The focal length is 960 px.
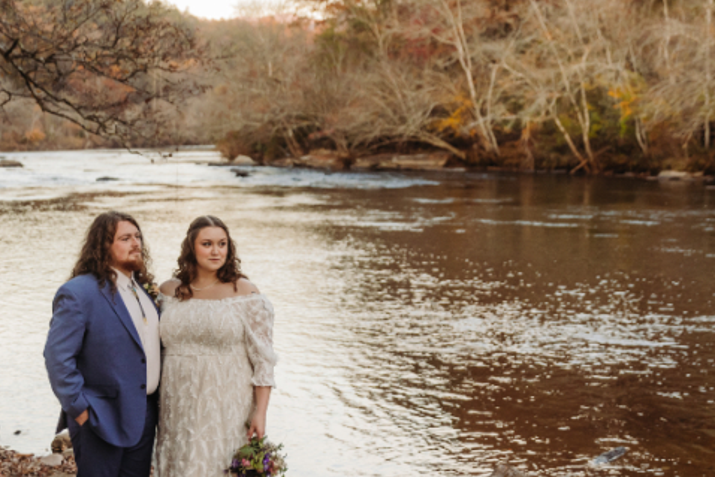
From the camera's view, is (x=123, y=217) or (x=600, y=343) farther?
(x=600, y=343)

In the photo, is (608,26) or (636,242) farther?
(608,26)

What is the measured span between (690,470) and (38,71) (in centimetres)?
638

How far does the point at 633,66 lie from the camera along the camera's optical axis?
4646 cm

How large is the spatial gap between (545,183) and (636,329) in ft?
98.8

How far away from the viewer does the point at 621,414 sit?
33.1 feet

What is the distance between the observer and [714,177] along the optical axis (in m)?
44.4

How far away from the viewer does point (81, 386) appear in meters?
4.50

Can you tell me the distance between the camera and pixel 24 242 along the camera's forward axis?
2387 centimetres

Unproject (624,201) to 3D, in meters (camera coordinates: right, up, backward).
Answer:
(9.52, 1.33, -34.19)

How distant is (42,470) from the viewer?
774 cm

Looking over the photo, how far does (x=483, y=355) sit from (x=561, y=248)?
10.4 meters

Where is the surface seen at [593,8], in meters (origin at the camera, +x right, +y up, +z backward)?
(11.12, 10.86, -45.58)

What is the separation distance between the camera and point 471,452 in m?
8.92

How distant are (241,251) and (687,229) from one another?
12.0 meters

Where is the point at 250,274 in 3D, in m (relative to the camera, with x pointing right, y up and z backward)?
(-2.20, -0.74, -19.70)

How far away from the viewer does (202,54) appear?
26.1ft

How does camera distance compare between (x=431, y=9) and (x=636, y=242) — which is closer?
(x=636, y=242)

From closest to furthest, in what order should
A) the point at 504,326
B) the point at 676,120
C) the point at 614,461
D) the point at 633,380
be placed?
the point at 614,461, the point at 633,380, the point at 504,326, the point at 676,120

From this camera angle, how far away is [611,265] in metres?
20.1

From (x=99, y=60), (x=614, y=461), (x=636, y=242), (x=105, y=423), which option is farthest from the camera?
(x=636, y=242)

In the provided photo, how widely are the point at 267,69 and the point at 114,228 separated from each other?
5635cm

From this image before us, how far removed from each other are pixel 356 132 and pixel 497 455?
48.6 metres
